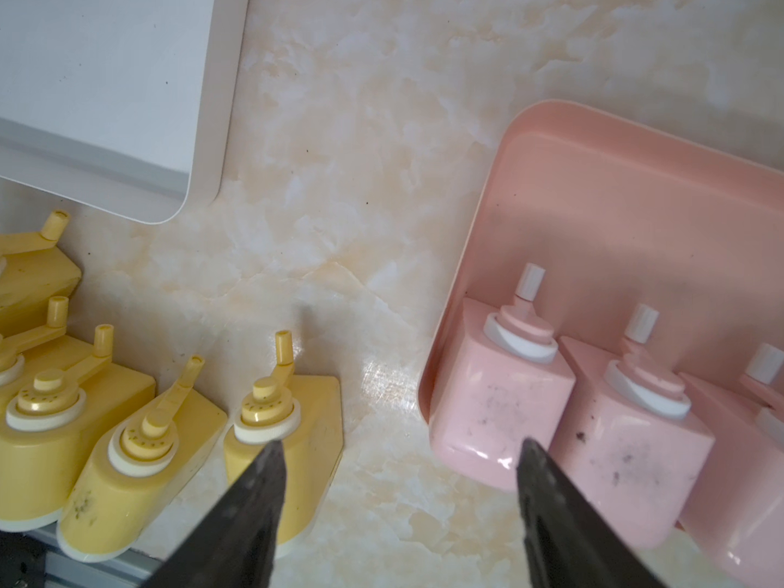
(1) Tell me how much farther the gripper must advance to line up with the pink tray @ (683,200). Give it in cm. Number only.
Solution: 14.6
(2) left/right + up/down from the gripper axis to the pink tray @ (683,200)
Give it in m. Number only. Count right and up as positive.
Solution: (0.165, 0.020)
